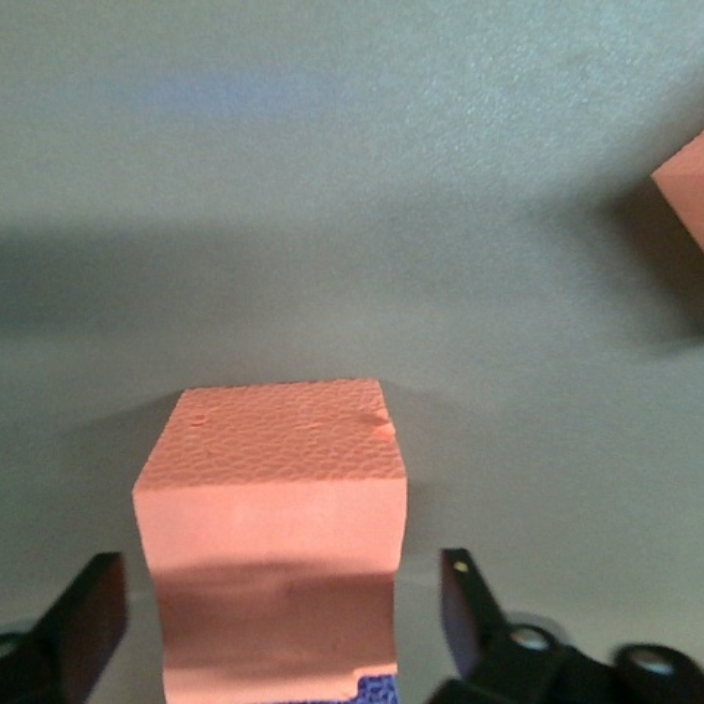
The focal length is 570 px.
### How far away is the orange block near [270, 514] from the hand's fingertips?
5.1 centimeters

